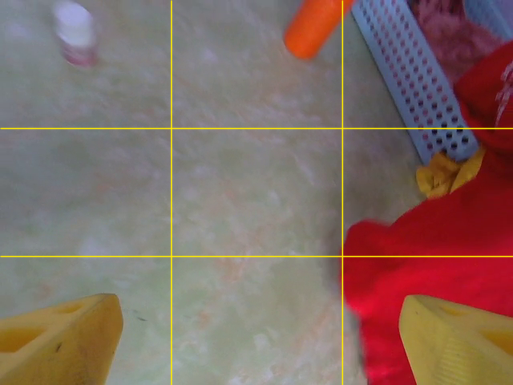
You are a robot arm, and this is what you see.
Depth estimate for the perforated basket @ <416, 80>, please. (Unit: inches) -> 16.8in.
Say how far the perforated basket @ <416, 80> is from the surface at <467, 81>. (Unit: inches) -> 2.6in.
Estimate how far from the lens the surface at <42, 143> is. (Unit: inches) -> 10.5in.
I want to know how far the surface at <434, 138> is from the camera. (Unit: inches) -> 16.6in.
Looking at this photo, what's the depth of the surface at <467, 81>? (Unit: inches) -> 14.8in.
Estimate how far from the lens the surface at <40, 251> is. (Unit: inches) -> 9.4in.
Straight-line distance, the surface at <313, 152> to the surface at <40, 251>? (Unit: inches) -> 11.3in.
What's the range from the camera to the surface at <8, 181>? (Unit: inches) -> 9.7in.
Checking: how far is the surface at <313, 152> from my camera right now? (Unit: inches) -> 14.8in.
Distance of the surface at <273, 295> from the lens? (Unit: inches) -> 11.7in.
